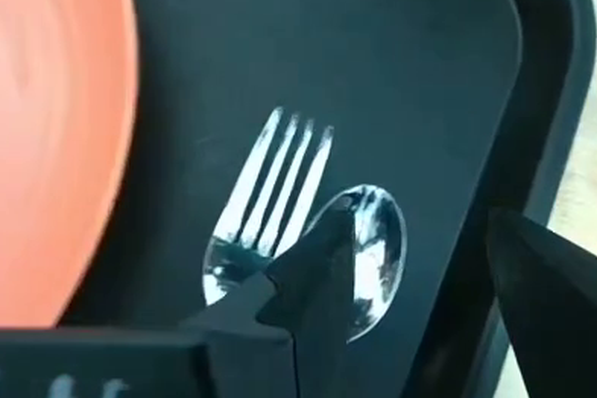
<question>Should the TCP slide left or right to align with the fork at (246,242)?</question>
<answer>Left.</answer>
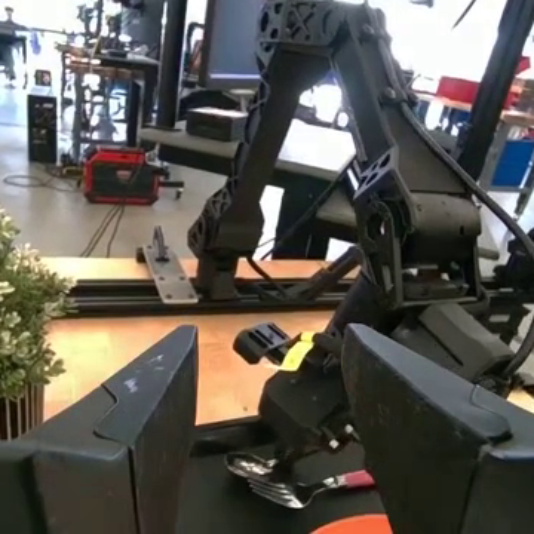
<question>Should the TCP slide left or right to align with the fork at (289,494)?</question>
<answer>Right.</answer>
